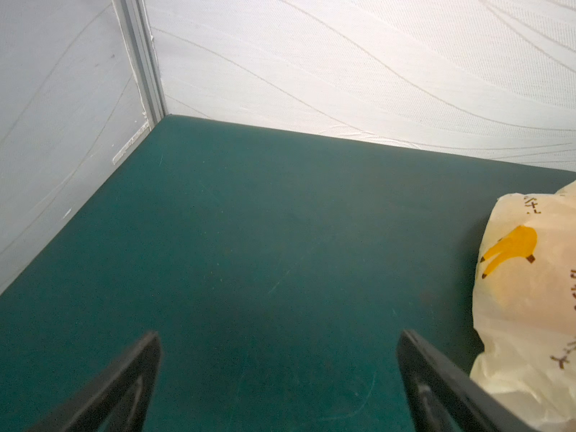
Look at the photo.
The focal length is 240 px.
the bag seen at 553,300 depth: 179 mm
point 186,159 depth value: 368 mm
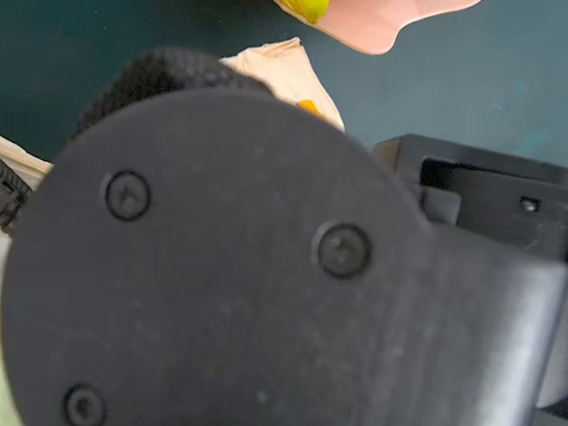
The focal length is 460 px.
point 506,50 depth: 448 mm
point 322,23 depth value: 272 mm
